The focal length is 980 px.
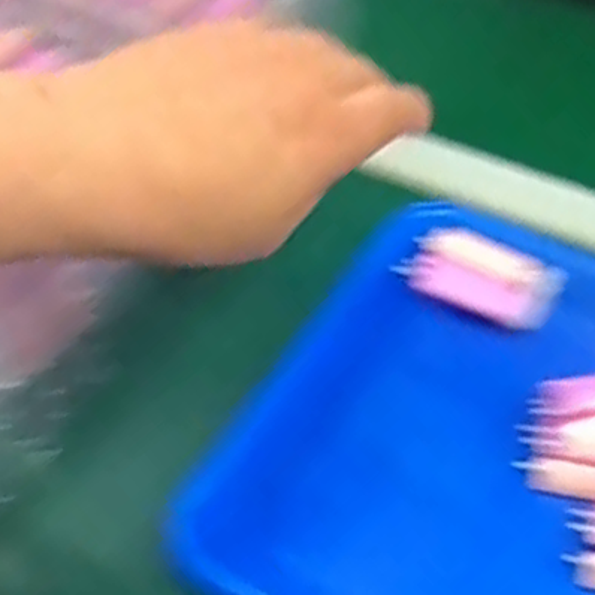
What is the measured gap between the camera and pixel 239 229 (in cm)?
32.7

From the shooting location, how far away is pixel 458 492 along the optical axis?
44.1 cm

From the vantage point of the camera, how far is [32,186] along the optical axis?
28.1 cm

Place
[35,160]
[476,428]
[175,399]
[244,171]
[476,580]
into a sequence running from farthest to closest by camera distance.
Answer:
1. [175,399]
2. [476,428]
3. [476,580]
4. [244,171]
5. [35,160]

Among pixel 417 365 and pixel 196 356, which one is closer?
pixel 417 365

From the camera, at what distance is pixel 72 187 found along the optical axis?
28.7cm

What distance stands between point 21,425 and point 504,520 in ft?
0.74

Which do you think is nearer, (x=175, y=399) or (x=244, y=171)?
(x=244, y=171)

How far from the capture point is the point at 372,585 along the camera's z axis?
1.368ft

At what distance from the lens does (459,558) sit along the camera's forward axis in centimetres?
42.4

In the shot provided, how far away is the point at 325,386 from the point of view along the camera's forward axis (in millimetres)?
462

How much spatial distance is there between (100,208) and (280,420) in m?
0.18

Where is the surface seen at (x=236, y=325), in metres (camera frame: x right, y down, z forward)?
(-0.035, 0.016, 0.574)

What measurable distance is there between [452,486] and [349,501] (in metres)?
0.05

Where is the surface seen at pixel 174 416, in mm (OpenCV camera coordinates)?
(-68, 66, 542)

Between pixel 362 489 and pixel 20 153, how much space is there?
231mm

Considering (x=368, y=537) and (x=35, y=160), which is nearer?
(x=35, y=160)

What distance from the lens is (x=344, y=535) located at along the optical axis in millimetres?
428

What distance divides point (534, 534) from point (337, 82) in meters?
0.22

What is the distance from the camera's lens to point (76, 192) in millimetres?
288

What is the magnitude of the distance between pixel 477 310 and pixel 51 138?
0.917 feet

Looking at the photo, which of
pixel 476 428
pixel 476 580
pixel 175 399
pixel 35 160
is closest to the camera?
pixel 35 160

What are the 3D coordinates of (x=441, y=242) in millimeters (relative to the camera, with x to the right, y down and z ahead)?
(76, -29, 519)
